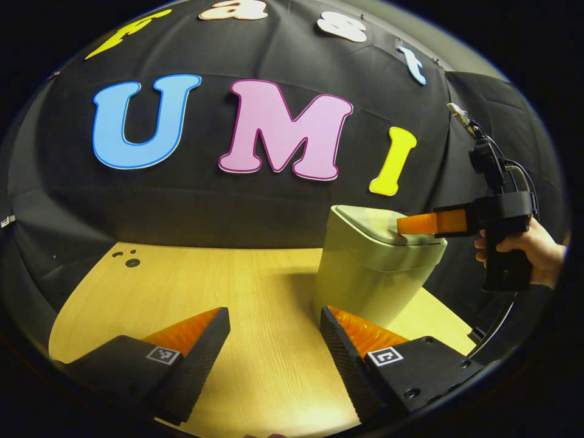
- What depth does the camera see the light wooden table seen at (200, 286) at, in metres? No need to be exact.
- about 0.45 m
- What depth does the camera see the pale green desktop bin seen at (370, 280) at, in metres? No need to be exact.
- about 0.28 m
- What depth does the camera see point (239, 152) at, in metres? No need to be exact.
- about 0.47 m
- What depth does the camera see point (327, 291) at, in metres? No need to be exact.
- about 0.39 m
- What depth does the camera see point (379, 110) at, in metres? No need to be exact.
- about 0.50 m
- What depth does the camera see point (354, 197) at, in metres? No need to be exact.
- about 0.63 m
